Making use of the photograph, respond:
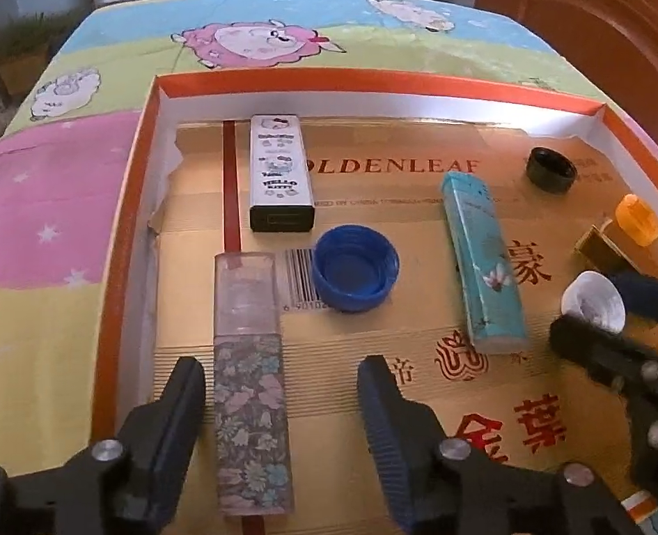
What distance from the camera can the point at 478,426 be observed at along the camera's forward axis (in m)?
0.132

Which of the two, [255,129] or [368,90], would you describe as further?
[368,90]

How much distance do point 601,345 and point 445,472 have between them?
0.091 m

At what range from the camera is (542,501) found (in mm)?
68

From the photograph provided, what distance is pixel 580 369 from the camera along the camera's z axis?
5.87 inches

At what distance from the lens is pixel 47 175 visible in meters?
0.181

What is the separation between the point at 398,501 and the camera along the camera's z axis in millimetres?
77

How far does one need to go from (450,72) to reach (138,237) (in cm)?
27.2

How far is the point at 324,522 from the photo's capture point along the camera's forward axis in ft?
0.357

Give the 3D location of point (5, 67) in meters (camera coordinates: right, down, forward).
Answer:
(-1.243, -0.789, 1.178)

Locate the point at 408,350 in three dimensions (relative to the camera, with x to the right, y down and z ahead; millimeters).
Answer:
(28, 29, 146)

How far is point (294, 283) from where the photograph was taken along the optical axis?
0.508 ft

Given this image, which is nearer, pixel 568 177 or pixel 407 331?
pixel 407 331

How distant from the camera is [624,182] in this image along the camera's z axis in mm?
233

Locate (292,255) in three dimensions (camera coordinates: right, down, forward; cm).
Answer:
(-1.4, -0.5, 16.2)

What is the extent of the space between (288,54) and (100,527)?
314 mm

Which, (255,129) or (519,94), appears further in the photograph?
(519,94)

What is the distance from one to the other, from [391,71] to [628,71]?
60.3cm

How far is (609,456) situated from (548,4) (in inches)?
33.79

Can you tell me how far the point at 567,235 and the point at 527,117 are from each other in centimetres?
9.8

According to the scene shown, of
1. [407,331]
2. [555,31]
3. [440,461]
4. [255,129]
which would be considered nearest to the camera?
[440,461]

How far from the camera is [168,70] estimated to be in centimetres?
26.2

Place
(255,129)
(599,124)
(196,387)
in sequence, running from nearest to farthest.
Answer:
(196,387) → (255,129) → (599,124)
